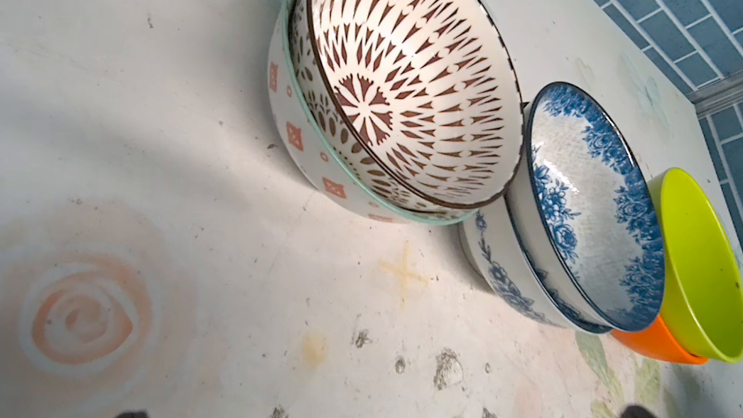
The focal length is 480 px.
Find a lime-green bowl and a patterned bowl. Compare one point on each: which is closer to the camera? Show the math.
Lime-green bowl: pixel (704, 288), depth ≈ 32.8 cm
Patterned bowl: pixel (406, 78), depth ≈ 24.6 cm
Compare the depths: 24.6 < 32.8
Closer: patterned bowl
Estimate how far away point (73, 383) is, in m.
0.138
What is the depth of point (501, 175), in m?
0.204
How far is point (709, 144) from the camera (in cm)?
79.4
